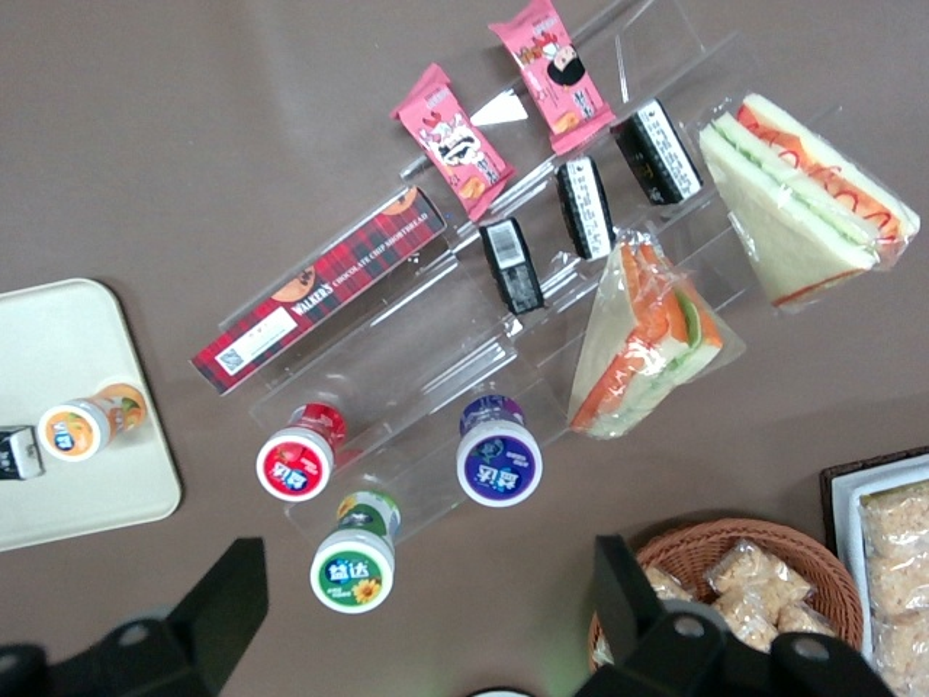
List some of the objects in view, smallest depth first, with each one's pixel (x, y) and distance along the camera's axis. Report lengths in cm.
1. wrapped sandwich: [649, 333]; 32.4 cm
2. wrapped sandwich: [807, 219]; 32.8 cm
3. white plastic bottle: [500, 463]; 35.4 cm
4. white plastic bottle: [352, 571]; 36.9 cm
5. white plastic bottle: [296, 463]; 41.8 cm
6. pink snack packet: [553, 73]; 45.9 cm
7. pink snack packet: [466, 160]; 47.3 cm
8. wrapped bread snack: [894, 522]; 55.8 cm
9. white tray: [60, 341]; 56.1 cm
10. clear plastic display stand: [401, 363]; 56.9 cm
11. wrapped bread snack: [897, 587]; 57.3 cm
12. white tray: [848, 491]; 58.0 cm
13. wrapped bread snack: [746, 564]; 58.1 cm
14. brown wicker basket: [687, 553]; 59.1 cm

